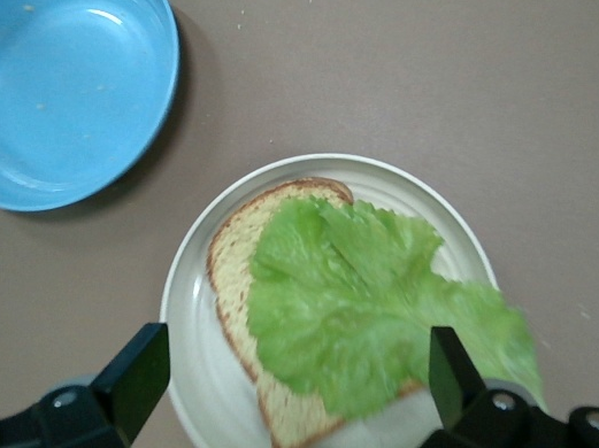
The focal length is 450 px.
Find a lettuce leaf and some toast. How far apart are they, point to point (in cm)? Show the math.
Lettuce leaf: at (346, 298), depth: about 24.7 cm
Toast: at (298, 419), depth: about 25.1 cm
Difference in the image plane: about 7.6 cm
Depth difference = 25.1 - 24.7 = 0.4 cm
Straight-line distance = sqrt(difference in the image plane^2 + depth difference^2) = sqrt(7.6^2 + 0.4^2) = 7.6 cm
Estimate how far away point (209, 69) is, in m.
0.326
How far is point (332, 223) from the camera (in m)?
0.255
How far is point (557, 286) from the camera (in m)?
0.265
